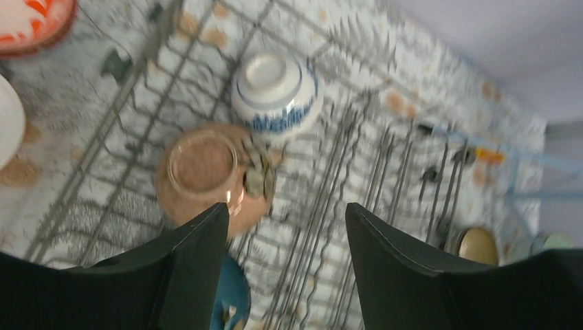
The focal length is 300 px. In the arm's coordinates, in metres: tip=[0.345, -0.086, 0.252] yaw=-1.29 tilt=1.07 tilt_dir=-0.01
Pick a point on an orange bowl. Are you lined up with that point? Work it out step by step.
Orange bowl: at (35, 20)
Going straight down, the gripper lands at: (200, 204)
Error right in the picture ≈ -0.165 m
Error up in the picture ≈ 0.175 m
Picture right, in the arm's axes = (cos(yaw), sin(yaw)) = (cos(-1.29), sin(-1.29)) = (0.277, -0.961)
Picture up, in the arm's axes = (-sin(yaw), cos(yaw)) = (0.961, 0.277)
Move = error right × picture right + error up × picture up = -0.165 × (0.277, -0.961) + 0.175 × (0.961, 0.277) = (0.122, 0.207) m
Target = tip + move = (0.345, -0.086) + (0.122, 0.207) = (0.467, 0.121) m
Length of the move = √(0.122² + 0.207²) = 0.240 m
Lined up (within 0.02 m)? 0.240 ≥ 0.02, so no
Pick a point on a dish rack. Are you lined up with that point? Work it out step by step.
Dish rack: at (359, 161)
Going straight down, the gripper lands at: (200, 204)
Error right in the picture ≈ 0.245 m
Error up in the picture ≈ 0.070 m
Picture right, in the arm's axes = (cos(yaw), sin(yaw)) = (cos(-1.29), sin(-1.29)) = (0.277, -0.961)
Picture up, in the arm's axes = (-sin(yaw), cos(yaw)) = (0.961, 0.277)
Move = error right × picture right + error up × picture up = 0.245 × (0.277, -0.961) + 0.070 × (0.961, 0.277) = (0.135, -0.216) m
Target = tip + move = (0.345, -0.086) + (0.135, -0.216) = (0.480, -0.302) m
Length of the move = √(0.135² + (-0.216)²) = 0.255 m
Lined up (within 0.02 m)? 0.255 ≥ 0.02, so no
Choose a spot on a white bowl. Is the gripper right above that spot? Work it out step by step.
White bowl: at (276, 87)
Going straight down, the gripper lands at: (200, 204)
Error right in the picture ≈ 0.055 m
Error up in the picture ≈ 0.123 m
Picture right, in the arm's axes = (cos(yaw), sin(yaw)) = (cos(-1.29), sin(-1.29)) = (0.277, -0.961)
Picture up, in the arm's axes = (-sin(yaw), cos(yaw)) = (0.961, 0.277)
Move = error right × picture right + error up × picture up = 0.055 × (0.277, -0.961) + 0.123 × (0.961, 0.277) = (0.133, -0.019) m
Target = tip + move = (0.345, -0.086) + (0.133, -0.019) = (0.478, -0.105) m
Length of the move = √(0.133² + (-0.019)²) = 0.134 m
Lined up (within 0.02 m)? 0.134 ≥ 0.02, so no
